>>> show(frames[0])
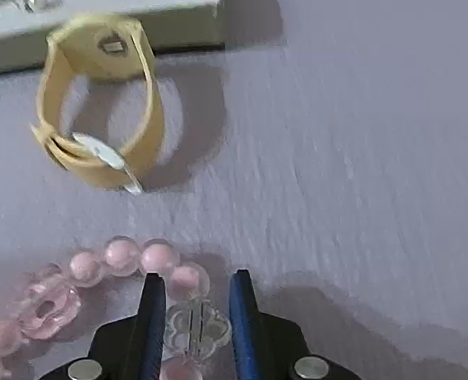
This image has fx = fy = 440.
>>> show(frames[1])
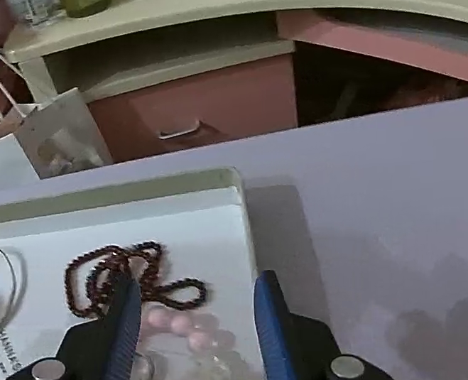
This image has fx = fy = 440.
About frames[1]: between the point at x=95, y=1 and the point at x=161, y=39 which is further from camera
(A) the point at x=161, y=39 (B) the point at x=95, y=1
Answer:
A
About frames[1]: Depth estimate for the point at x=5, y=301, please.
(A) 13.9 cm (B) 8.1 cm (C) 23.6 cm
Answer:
C
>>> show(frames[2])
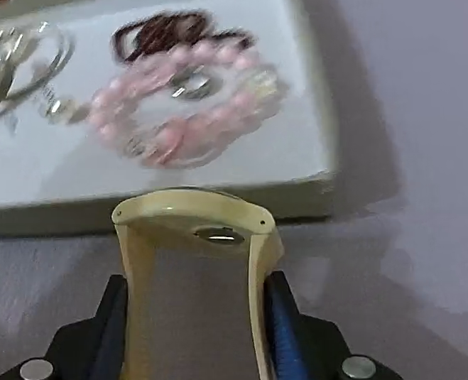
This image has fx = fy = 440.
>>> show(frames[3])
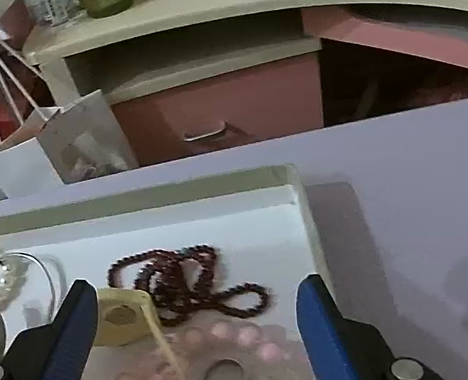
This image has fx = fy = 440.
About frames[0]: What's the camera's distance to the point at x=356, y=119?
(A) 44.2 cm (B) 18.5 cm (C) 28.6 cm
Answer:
B
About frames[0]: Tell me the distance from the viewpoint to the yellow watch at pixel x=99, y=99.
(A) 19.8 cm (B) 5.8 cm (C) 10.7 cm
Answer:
A
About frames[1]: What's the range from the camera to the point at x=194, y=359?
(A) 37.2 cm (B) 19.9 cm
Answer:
B
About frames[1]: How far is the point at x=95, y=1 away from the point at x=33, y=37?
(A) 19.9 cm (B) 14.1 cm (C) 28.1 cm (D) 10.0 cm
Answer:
D
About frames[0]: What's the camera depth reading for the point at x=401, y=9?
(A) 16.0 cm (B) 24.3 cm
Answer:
B
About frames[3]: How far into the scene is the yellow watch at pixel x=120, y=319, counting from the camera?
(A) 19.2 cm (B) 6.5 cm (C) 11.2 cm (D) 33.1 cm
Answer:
A
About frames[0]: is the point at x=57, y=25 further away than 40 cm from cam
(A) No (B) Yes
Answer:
A
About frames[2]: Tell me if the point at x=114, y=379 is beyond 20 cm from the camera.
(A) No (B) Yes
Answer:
A
